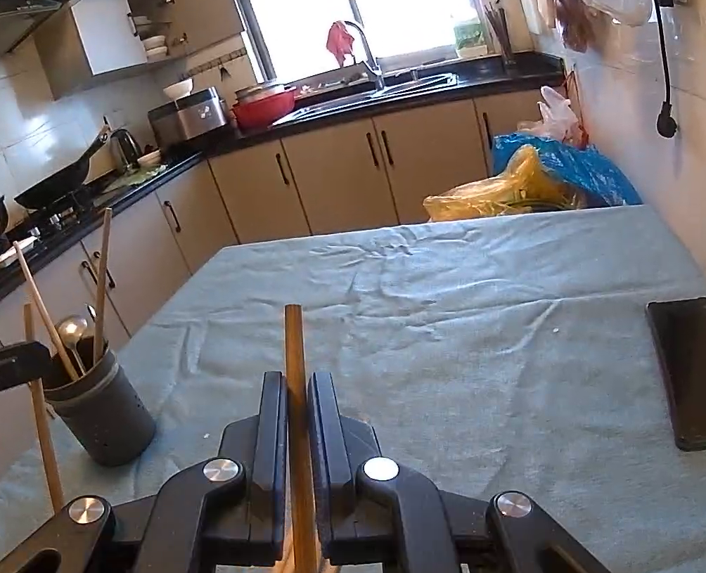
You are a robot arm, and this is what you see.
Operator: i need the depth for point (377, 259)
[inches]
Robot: 22 in
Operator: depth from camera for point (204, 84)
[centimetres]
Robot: 205 cm
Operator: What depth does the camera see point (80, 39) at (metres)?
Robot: 1.27 m
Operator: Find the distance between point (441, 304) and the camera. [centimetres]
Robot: 45 cm
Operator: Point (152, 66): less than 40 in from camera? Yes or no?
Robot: no
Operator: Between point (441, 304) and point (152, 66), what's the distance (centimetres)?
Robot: 215 cm
